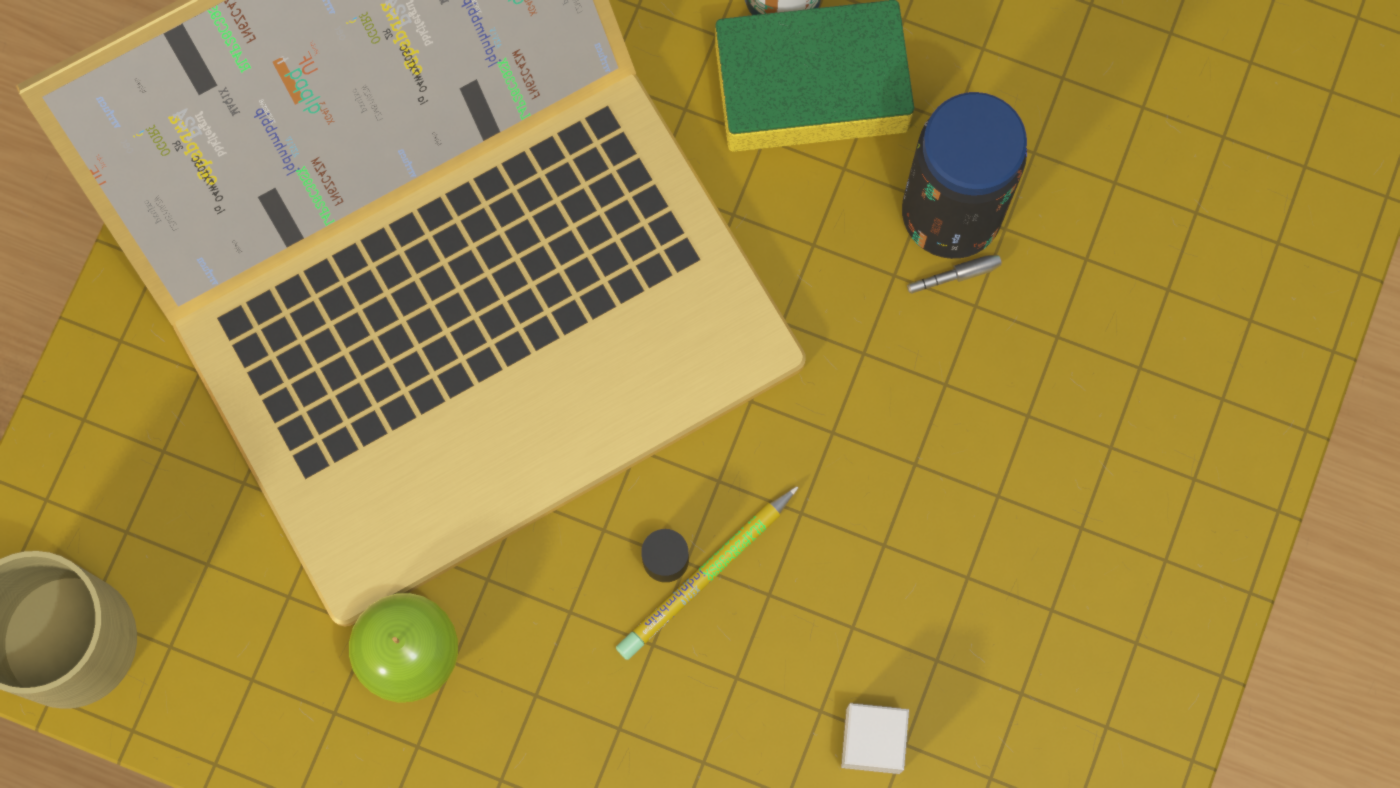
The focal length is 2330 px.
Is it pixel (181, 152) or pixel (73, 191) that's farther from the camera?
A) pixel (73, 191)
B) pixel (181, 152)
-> A)
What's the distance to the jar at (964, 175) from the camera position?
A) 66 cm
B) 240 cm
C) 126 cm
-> C)
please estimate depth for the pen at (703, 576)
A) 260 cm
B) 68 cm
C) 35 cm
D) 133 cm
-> D)
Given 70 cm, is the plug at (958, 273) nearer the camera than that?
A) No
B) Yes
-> A)
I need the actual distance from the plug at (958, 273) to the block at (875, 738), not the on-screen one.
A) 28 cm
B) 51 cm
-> A)
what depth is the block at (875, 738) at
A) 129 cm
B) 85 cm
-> A)
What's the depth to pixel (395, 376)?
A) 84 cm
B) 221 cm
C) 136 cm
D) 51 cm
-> C)
